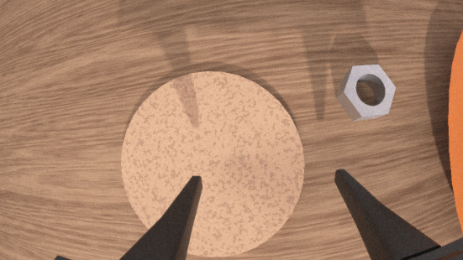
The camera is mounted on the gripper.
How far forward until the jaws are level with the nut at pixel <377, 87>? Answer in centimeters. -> roughly 3.0 cm
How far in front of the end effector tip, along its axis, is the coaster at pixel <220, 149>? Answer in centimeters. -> roughly 2.2 cm
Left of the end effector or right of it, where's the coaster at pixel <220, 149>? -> left
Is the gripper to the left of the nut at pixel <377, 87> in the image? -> yes
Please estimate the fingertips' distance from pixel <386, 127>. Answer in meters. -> roughly 0.072 m
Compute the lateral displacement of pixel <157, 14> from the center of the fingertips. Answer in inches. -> left 2.6 in
